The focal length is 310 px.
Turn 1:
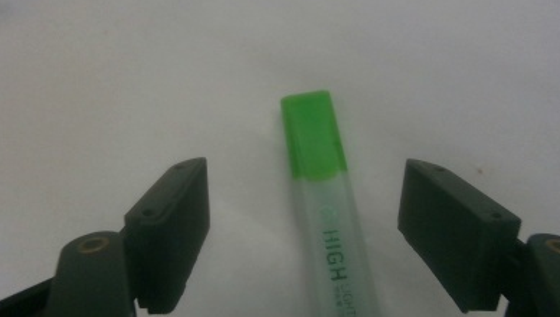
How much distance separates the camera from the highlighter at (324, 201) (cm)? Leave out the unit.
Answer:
13.1
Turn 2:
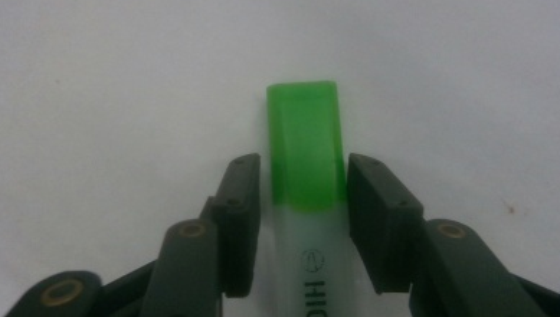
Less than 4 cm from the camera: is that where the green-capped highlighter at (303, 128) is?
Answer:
No.
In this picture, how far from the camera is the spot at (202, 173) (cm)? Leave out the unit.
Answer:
11.4
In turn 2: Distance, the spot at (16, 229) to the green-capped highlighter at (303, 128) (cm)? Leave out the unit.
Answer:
11.1
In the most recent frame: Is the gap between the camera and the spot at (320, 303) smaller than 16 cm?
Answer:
Yes.
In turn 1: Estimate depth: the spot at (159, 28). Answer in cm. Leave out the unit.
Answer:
17.8
